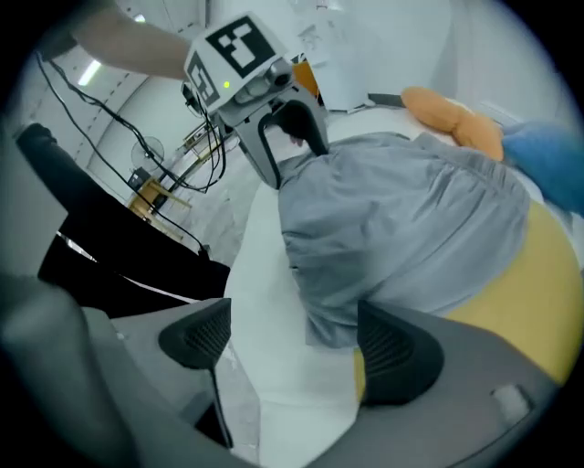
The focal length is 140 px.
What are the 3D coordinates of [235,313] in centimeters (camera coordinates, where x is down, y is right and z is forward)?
(10.9, -7.9, 16.9)

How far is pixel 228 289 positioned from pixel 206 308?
14.8 centimetres

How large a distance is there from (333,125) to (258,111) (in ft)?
0.853

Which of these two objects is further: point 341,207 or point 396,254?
point 341,207

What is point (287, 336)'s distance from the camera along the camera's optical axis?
12.8cm

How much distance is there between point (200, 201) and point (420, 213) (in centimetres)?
130.7

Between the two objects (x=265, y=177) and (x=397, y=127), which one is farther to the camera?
(x=397, y=127)

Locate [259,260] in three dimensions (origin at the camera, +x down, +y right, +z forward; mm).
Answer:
(36, -47, 189)

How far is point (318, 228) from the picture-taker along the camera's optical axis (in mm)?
124

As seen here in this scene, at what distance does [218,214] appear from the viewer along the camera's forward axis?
0.776 m

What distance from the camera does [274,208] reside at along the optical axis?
219mm

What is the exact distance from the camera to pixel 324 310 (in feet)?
0.359

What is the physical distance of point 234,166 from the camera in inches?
41.08

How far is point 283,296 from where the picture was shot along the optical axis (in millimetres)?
150

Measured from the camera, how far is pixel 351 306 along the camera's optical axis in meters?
0.099

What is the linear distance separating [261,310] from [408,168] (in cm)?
23.6

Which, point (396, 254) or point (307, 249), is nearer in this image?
point (396, 254)
